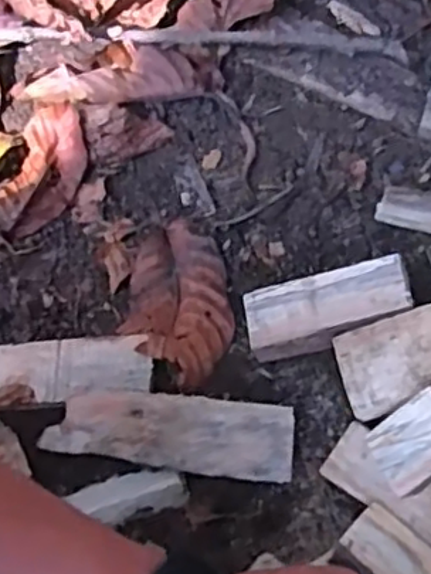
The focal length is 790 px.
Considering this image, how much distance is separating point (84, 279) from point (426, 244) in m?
0.268

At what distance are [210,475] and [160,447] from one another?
39 mm

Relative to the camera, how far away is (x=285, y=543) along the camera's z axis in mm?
534

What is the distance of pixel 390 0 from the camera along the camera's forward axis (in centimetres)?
67.6

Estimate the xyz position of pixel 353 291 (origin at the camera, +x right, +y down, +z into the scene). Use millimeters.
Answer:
(98, 3, 558)

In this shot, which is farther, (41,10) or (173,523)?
(41,10)

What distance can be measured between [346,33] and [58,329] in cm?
35.2

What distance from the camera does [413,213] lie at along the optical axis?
1.880 feet

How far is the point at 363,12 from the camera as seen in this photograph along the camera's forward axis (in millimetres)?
695

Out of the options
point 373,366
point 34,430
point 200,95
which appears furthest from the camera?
point 200,95

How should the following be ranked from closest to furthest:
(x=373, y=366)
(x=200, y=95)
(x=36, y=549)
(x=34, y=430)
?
1. (x=36, y=549)
2. (x=373, y=366)
3. (x=34, y=430)
4. (x=200, y=95)

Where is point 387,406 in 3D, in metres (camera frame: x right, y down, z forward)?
(0.110, 0.076, 0.511)

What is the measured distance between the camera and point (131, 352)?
0.573 m

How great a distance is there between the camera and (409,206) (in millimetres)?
571

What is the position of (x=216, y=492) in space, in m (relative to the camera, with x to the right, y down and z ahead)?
(0.001, 0.138, 0.543)

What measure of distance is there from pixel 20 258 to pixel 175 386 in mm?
183

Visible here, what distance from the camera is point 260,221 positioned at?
628 millimetres

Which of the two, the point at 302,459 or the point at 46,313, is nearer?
the point at 302,459

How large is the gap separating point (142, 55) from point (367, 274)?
0.285m

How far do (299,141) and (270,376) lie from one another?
20.2cm

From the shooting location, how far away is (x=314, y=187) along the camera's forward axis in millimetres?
636

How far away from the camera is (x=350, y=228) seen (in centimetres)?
61.7

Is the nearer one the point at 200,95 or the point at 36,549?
the point at 36,549
